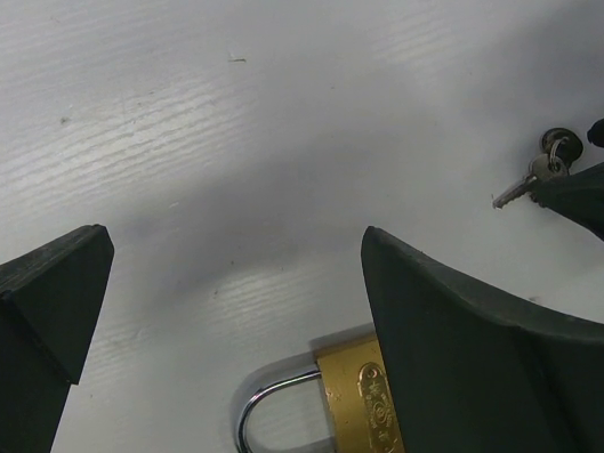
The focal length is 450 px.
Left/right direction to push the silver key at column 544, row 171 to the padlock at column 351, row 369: left.
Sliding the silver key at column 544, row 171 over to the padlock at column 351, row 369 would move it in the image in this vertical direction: down.
